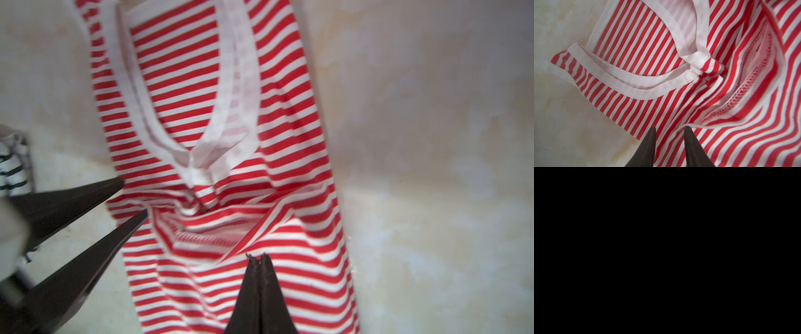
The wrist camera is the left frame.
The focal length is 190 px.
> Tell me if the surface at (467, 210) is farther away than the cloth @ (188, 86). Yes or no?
no
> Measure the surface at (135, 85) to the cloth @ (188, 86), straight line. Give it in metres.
0.057 m
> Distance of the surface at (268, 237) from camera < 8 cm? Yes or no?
no
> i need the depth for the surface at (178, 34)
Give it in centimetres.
14.9 cm
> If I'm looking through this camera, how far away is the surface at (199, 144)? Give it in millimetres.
155 mm
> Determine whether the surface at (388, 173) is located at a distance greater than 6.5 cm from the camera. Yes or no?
yes
